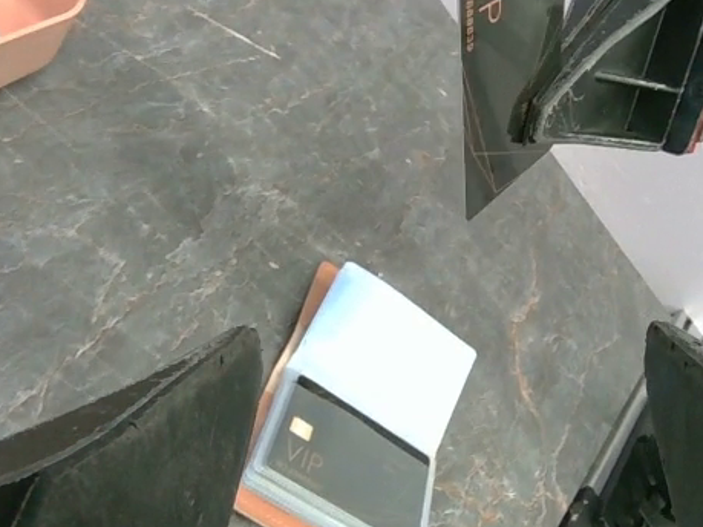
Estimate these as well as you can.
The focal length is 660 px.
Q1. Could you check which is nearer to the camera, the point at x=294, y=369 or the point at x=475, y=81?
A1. Should be the point at x=475, y=81.

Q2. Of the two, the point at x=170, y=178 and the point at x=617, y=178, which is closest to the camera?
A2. It looks like the point at x=170, y=178 is nearer.

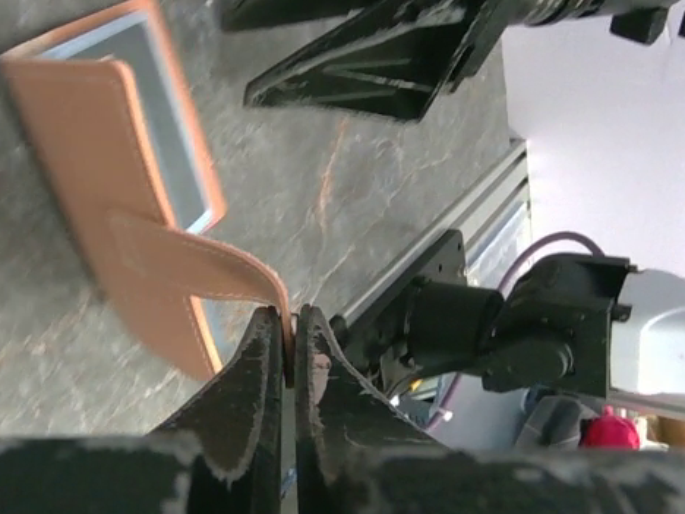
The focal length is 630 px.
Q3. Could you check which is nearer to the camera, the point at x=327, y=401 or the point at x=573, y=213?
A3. Should be the point at x=327, y=401.

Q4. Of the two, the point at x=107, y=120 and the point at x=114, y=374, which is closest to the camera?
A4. It looks like the point at x=107, y=120 is nearer.

